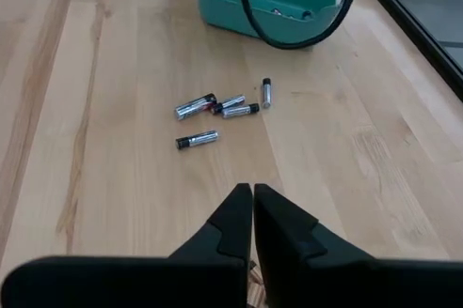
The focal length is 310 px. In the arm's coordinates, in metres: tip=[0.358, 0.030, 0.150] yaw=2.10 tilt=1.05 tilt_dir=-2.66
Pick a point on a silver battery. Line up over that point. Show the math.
Silver battery: pixel (237, 111)
Spot straight below the gripper: (218, 296)
Offset right in the image ≈ 0.017 m
Offset up in the image ≈ 0.188 m
Image right, in the arm's axes = (cos(yaw), sin(yaw)) = (cos(2.10), sin(2.10)) = (-0.505, 0.863)
Image up, in the arm's axes = (-sin(yaw), cos(yaw)) = (-0.863, -0.505)
Move = offset right * image right + offset up * image up = 0.017 * (-0.505, 0.863) + 0.188 * (-0.863, -0.505) = (-0.171, -0.080) m
Goal = tip + move = (0.358, 0.030) + (-0.171, -0.080) = (0.187, -0.050) m
Length of the move = sqrt((-0.171)^2 + (-0.080)^2) = 0.189 m
Already lined up (within 0.02 m)? 0.189 >= 0.02, so no
